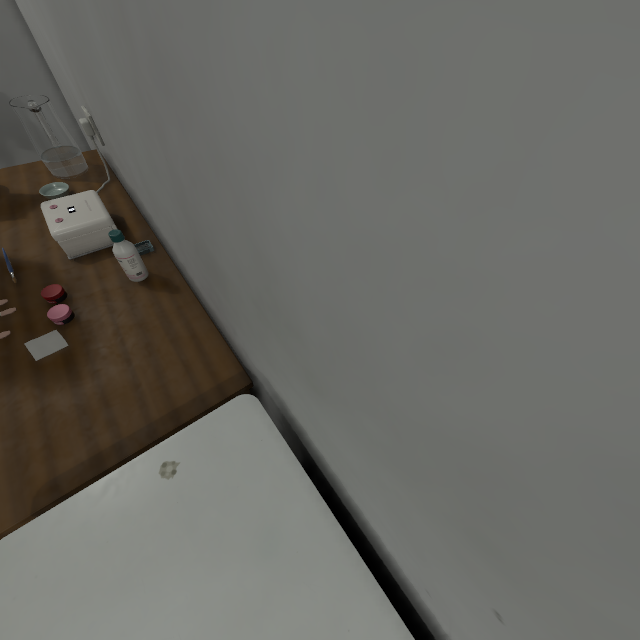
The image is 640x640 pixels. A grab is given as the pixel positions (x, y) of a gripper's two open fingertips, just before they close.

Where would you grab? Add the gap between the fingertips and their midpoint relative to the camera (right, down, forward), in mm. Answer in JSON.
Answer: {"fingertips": [[109, 248], [133, 241]], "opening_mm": 51, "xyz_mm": [-460, -173, 707]}

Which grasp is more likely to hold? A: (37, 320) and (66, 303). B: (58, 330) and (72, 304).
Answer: B

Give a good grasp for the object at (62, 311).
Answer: [[48, 325], [78, 308]]

